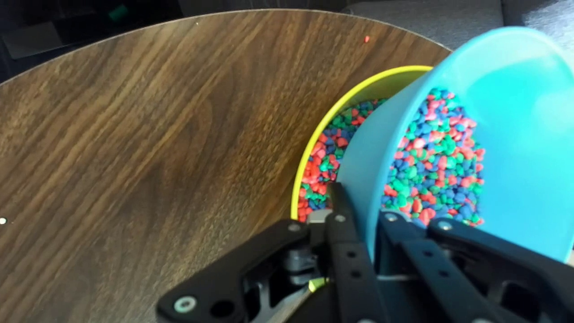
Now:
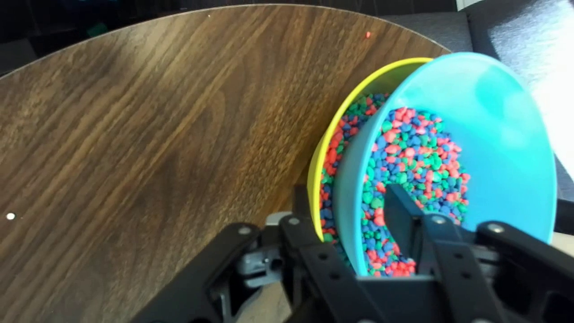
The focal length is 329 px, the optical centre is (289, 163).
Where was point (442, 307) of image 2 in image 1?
on the gripper
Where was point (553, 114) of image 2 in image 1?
out of view
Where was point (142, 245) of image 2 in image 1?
[128, 249]
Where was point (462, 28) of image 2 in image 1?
[495, 13]
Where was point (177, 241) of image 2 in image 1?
[162, 246]
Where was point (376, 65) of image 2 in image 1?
[374, 71]
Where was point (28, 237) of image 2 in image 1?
[19, 240]
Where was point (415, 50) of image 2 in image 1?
[419, 55]
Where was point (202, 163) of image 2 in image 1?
[188, 172]
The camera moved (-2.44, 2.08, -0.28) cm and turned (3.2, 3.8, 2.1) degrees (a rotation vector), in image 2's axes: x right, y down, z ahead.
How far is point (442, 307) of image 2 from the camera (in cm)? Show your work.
In image 1: it moves with the camera, so can't triangulate
Depth by eye ≈ 8.5 cm
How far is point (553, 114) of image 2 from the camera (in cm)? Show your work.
In image 1: out of view, so can't triangulate
Depth by eye ≈ 104.8 cm
